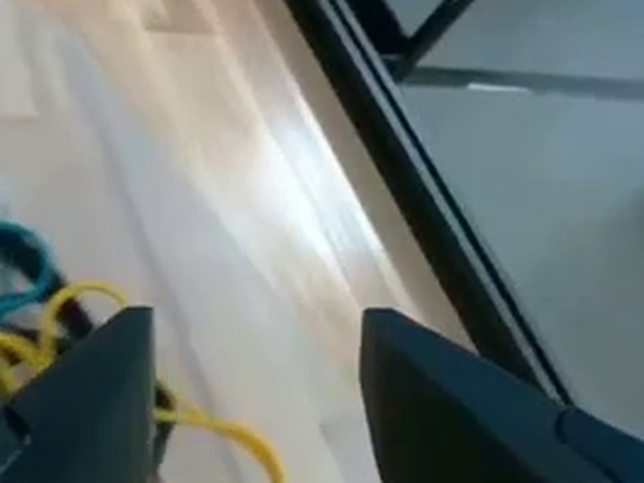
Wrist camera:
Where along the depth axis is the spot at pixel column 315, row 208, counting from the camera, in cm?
Approx. 34.5 centimeters.

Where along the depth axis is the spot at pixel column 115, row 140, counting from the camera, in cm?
Approx. 30.1 centimeters.

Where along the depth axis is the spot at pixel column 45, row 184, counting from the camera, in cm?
Approx. 27.1 centimeters.

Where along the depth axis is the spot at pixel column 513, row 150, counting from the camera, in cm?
Approx. 225.8 centimeters.

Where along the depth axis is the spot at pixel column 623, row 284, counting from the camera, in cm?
Approx. 217.0 centimeters.

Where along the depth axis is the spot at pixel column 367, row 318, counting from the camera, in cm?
Approx. 10.7 centimeters.

